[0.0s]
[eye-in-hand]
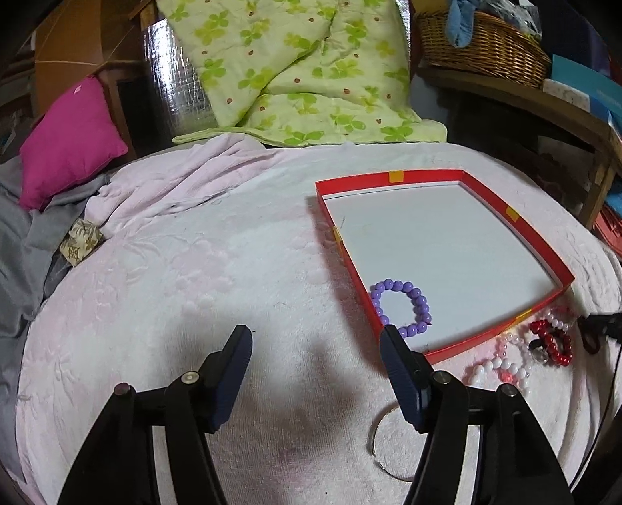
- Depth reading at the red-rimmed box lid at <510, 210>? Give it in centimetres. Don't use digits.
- twenty-six centimetres
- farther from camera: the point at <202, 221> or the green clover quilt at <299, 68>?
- the green clover quilt at <299, 68>
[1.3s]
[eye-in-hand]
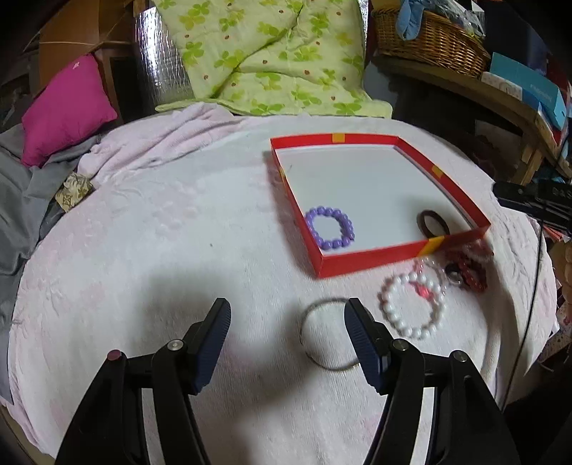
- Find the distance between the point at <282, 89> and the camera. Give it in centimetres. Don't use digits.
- sixty-three centimetres
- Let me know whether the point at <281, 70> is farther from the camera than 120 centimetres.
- no
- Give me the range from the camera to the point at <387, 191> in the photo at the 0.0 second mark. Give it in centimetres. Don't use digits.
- thirty-four centimetres
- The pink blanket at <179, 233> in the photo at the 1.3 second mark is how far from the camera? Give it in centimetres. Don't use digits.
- twenty-four centimetres
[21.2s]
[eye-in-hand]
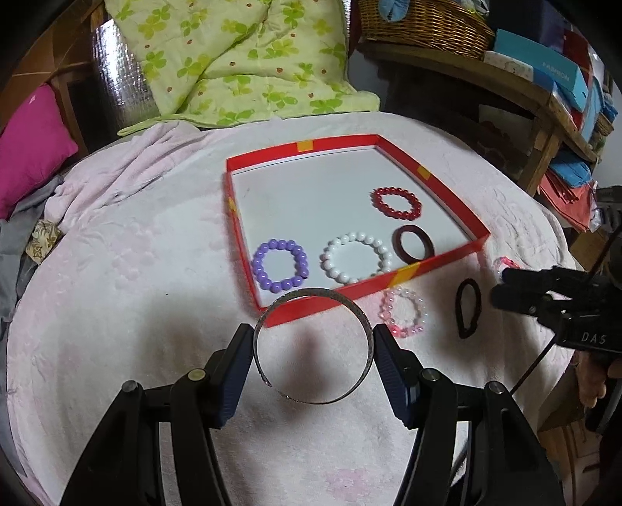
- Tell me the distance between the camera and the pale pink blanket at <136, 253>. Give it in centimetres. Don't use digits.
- twenty-five centimetres
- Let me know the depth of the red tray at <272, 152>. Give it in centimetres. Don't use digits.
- thirty-three centimetres
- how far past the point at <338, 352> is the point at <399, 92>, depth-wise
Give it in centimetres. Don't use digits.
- sixty-six centimetres
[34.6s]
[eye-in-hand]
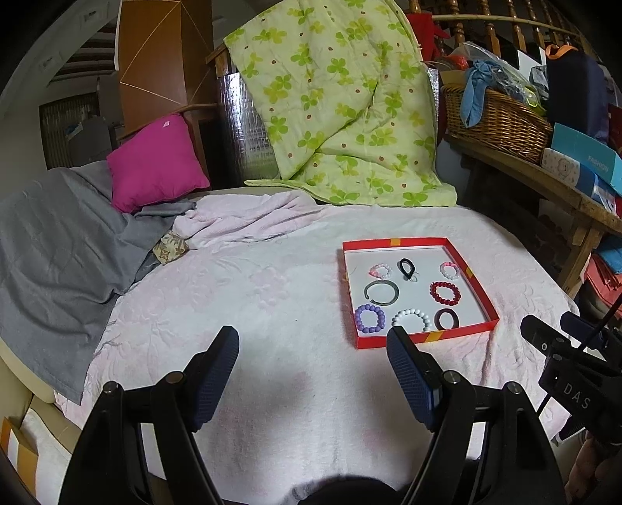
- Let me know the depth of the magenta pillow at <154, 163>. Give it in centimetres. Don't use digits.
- sixty-six centimetres
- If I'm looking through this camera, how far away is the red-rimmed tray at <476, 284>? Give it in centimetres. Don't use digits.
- thirty-nine centimetres
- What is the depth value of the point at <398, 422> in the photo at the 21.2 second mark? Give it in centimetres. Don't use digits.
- fourteen centimetres
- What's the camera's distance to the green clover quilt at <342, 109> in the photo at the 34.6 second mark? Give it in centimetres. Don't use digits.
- eighty-one centimetres
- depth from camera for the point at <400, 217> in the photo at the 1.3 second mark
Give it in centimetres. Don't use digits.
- twenty-four centimetres
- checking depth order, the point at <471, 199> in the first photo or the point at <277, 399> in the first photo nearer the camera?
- the point at <277, 399> in the first photo
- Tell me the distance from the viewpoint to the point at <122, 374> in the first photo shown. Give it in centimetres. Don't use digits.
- sixteen centimetres
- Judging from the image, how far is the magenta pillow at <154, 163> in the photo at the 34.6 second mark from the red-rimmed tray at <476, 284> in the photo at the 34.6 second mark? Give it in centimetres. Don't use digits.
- one hundred two centimetres
